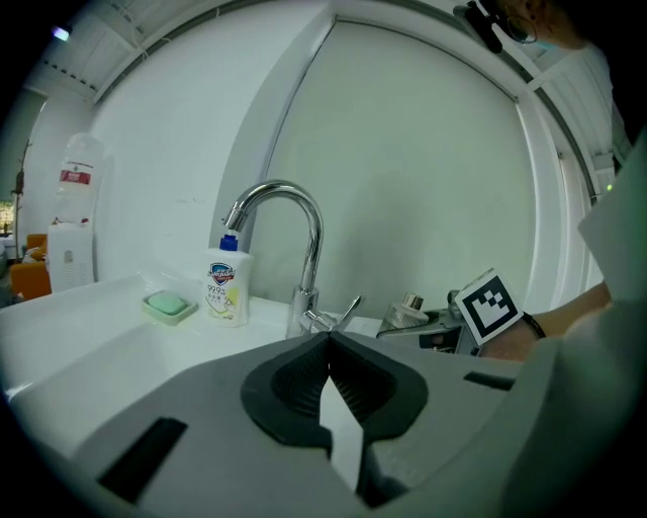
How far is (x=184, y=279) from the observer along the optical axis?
0.311m

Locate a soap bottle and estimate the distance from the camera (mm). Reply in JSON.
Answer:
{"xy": [227, 289], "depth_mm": 237}

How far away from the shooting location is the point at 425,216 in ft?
1.472

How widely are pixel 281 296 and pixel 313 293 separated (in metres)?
0.244

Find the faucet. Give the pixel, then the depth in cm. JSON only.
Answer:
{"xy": [314, 240], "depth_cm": 23.7}

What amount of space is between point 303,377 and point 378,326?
315mm

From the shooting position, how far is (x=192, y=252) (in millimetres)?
312

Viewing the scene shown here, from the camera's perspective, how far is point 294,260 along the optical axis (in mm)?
460

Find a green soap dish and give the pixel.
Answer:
(167,305)

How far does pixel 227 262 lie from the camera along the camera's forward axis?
231 millimetres

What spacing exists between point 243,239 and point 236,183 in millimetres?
169

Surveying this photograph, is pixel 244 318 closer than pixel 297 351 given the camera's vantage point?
No

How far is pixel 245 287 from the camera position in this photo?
0.257 m

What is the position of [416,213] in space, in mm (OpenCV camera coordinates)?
(300, -147, 449)

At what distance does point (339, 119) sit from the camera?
428 mm

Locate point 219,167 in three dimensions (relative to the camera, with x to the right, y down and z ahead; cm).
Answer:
(-25.1, -21.9, 29.2)

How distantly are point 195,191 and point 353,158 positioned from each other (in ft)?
1.531

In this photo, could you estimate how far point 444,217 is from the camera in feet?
1.469

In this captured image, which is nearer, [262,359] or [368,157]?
[262,359]
